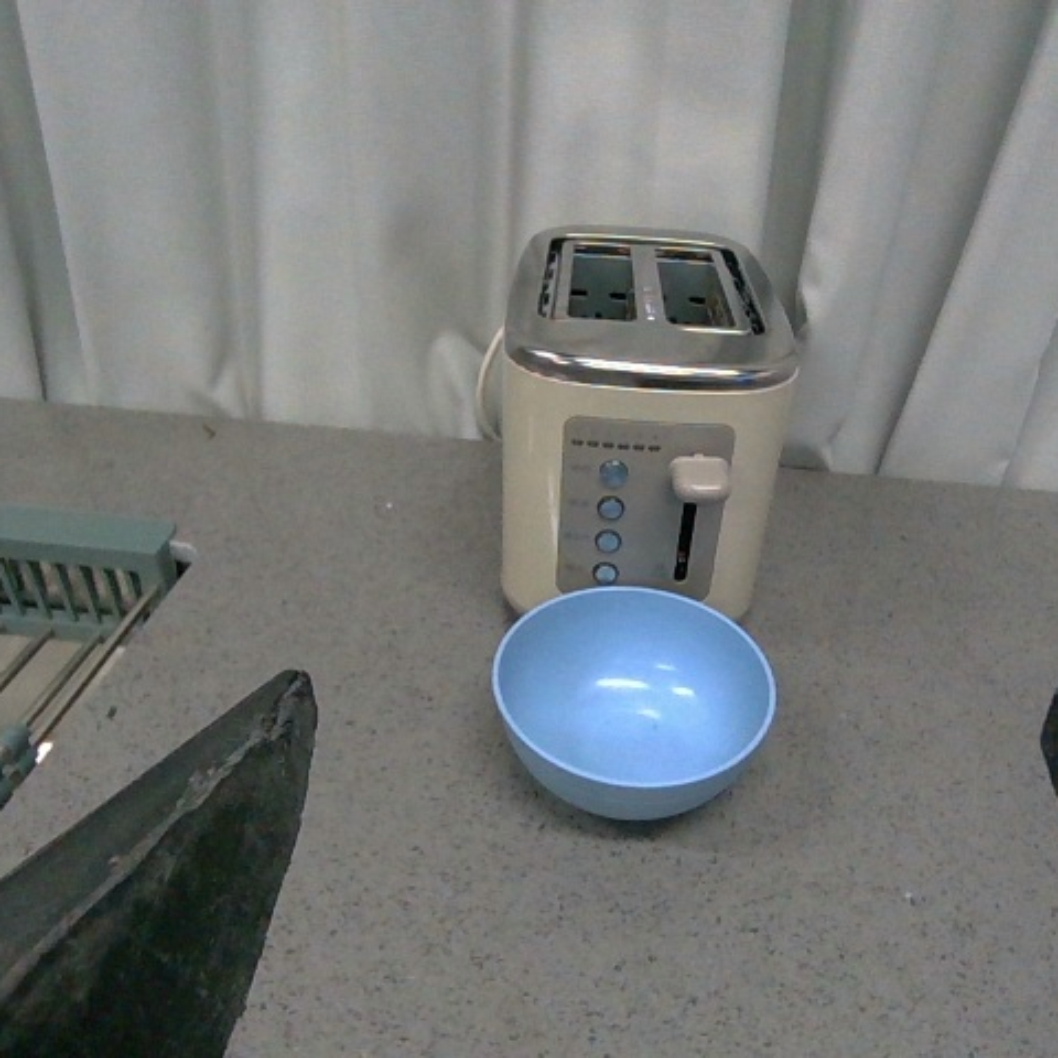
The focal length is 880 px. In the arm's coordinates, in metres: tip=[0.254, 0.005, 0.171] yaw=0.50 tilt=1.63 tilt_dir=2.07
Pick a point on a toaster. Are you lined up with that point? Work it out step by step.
Toaster: pixel (651, 422)
Where the gripper would land if lowered vertically: below the image
Gap right in the image ≈ 0.024 m
Gap up in the image ≈ 0.323 m
Image right, in the arm's axes = (cos(yaw), sin(yaw)) = (cos(0.50), sin(0.50)) = (0.878, 0.479)
Image up, in the arm's axes = (-sin(yaw), cos(yaw)) = (-0.479, 0.878)
Move = gap right * image right + gap up * image up = 0.024 * (0.878, 0.479) + 0.323 * (-0.479, 0.878) = (-0.134, 0.295) m
Goal = tip + move = (0.254, 0.005) + (-0.134, 0.295) = (0.120, 0.300) m
Distance to move = sqrt((-0.134)^2 + 0.295^2) = 0.324 m
Lined up (within 0.02 m)? 0.324 >= 0.02, so no
